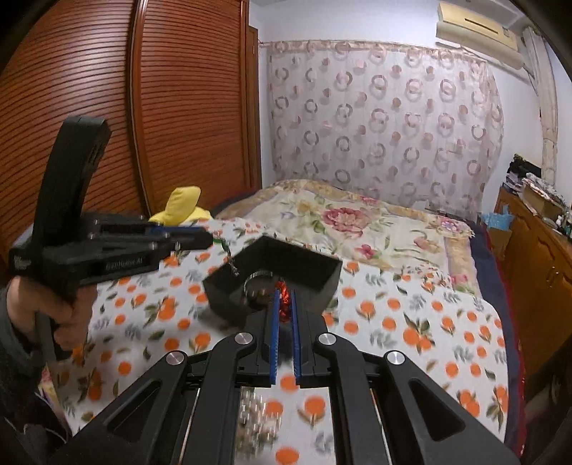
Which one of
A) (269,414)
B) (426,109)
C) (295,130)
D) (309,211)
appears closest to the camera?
(269,414)

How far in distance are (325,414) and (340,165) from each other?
210.2 centimetres

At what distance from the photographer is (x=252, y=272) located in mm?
331

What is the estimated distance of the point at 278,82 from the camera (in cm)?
180.9

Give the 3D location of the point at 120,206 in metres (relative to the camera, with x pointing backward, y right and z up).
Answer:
(-0.709, -0.670, 0.141)

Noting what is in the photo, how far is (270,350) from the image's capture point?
0.251ft

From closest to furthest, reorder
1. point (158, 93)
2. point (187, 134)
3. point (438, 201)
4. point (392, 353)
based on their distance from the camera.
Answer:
point (392, 353) < point (158, 93) < point (187, 134) < point (438, 201)

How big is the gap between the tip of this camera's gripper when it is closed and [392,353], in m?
0.074

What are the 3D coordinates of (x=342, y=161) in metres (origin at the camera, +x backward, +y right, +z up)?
(-1.966, 0.552, 0.763)

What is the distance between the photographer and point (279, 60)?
5.488ft

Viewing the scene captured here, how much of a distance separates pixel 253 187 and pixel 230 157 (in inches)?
12.33

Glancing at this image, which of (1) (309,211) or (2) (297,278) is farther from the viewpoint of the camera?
(1) (309,211)

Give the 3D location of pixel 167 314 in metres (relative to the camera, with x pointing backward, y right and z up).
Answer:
(-0.269, -0.166, -0.103)

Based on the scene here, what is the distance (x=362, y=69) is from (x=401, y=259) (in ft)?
5.661

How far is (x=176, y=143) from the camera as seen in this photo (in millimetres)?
836

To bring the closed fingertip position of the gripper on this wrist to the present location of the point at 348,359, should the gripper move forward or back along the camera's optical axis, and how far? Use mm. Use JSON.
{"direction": "back", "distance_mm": 63}

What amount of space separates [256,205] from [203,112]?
1.861ft

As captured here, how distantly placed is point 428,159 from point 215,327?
2.055m

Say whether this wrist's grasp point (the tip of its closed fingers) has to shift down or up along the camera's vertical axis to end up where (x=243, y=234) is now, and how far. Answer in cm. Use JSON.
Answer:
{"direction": "up", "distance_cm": 5.2}

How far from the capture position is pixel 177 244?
0.161m

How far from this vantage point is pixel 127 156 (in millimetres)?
669

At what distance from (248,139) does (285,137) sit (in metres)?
0.970

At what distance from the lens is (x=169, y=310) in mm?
276

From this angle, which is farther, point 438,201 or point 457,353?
point 438,201

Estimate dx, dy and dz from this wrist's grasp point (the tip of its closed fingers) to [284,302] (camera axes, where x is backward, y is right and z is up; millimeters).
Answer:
(12, -1, 3)

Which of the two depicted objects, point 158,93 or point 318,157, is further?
point 318,157

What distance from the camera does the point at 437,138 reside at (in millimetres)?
1416
